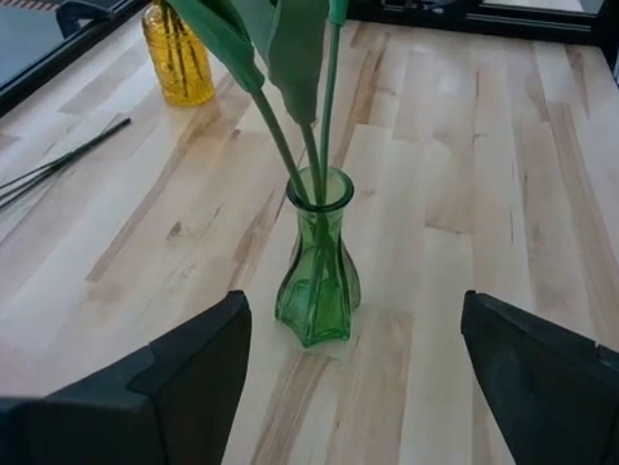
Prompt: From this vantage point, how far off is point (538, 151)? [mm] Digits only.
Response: 447

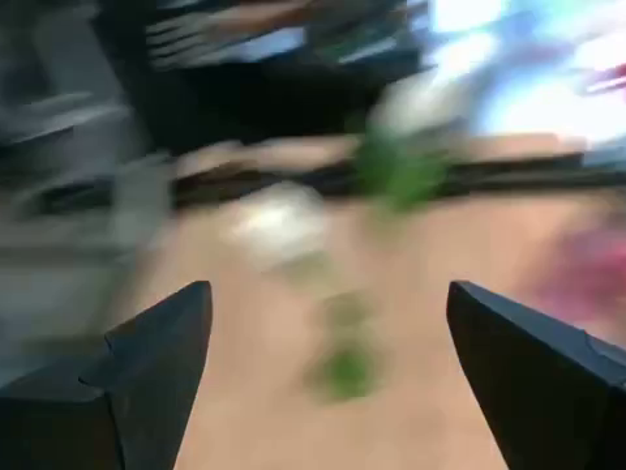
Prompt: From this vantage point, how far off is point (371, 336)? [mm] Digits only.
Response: 519

